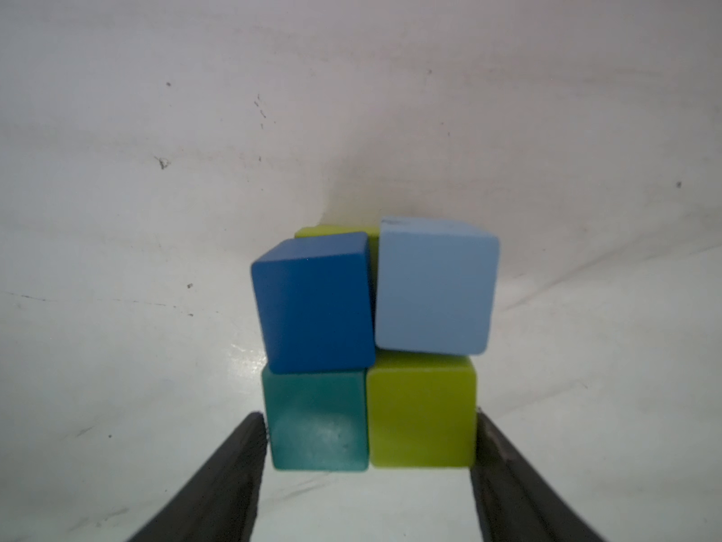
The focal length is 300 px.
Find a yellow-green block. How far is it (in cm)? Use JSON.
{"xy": [421, 388], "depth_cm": 8.1}
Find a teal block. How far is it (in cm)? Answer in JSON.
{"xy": [316, 403], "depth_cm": 8.5}
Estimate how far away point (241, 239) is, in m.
0.138
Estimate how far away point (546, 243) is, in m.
0.131
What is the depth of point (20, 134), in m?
0.133
